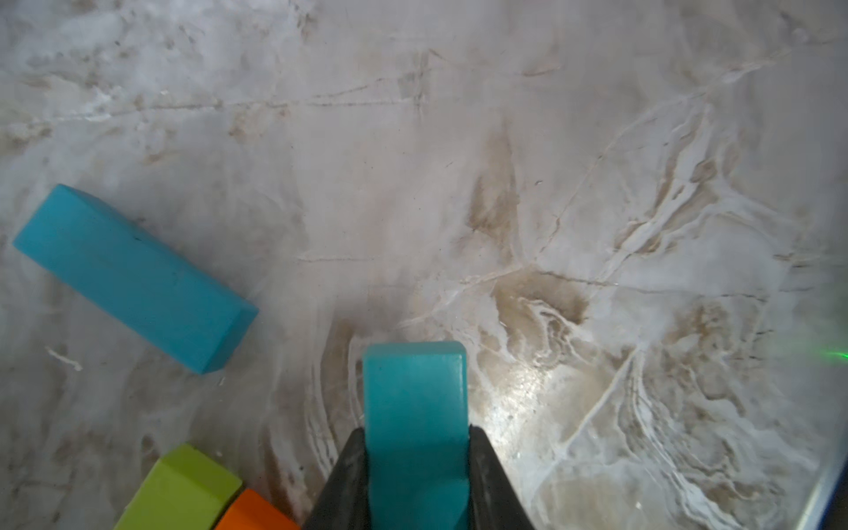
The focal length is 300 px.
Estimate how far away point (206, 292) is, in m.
0.117
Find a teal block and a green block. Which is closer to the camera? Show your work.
Teal block: at (416, 385), depth: about 8.4 cm
Green block: at (187, 492), depth: about 11.0 cm
Depths: 8.4 < 11.0
Answer: teal block
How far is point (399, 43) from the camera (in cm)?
14.7
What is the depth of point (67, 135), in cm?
13.4
